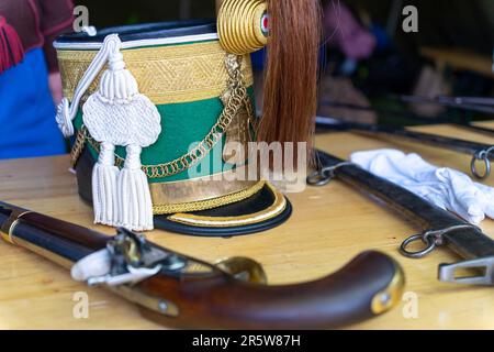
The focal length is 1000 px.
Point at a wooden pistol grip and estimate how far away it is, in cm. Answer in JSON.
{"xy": [281, 301], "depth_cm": 75.2}
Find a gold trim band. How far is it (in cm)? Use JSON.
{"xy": [163, 72], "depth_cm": 94.5}
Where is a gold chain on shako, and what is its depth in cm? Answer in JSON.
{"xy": [204, 144], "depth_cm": 98.4}
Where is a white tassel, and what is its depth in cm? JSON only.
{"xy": [128, 132], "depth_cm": 95.8}
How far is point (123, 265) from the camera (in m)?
0.791
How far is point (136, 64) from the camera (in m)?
0.942
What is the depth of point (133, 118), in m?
0.951
